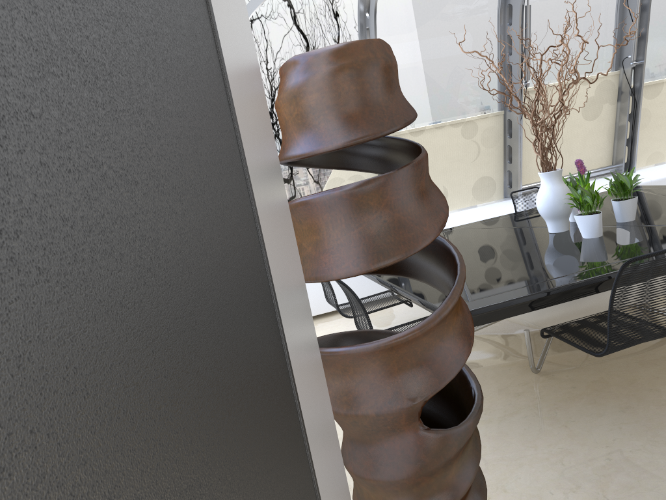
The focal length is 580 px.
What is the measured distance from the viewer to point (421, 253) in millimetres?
1753

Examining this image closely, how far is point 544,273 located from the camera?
9.97ft

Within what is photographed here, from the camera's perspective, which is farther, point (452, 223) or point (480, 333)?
point (452, 223)

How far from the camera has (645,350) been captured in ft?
12.0

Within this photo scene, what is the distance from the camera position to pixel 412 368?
1.45 metres

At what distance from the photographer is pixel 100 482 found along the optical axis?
0.63 ft

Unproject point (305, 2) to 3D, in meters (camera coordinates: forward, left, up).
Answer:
(5.37, 0.26, 2.30)

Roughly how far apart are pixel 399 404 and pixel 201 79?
45.4 inches

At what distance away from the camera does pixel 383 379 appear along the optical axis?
1.45 m

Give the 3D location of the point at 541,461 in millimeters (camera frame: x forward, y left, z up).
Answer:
(2701, -976, -988)

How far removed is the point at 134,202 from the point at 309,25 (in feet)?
18.7

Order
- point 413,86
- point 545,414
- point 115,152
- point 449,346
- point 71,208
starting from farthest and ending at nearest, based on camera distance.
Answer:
point 413,86, point 545,414, point 449,346, point 115,152, point 71,208

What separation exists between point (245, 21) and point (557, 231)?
3.57 m

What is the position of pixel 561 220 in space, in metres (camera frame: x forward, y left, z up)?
(4.00, -1.58, 0.21)

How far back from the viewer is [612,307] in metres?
2.53

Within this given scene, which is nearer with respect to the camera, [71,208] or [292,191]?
[71,208]

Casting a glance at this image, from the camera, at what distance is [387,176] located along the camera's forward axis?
1.39 m

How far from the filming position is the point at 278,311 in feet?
1.83

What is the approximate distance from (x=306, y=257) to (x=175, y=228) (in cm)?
117

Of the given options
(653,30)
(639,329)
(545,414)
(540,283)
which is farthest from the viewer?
(653,30)

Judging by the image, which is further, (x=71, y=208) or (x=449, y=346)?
(x=449, y=346)

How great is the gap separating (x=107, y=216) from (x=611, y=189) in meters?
4.28

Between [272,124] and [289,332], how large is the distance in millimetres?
5312
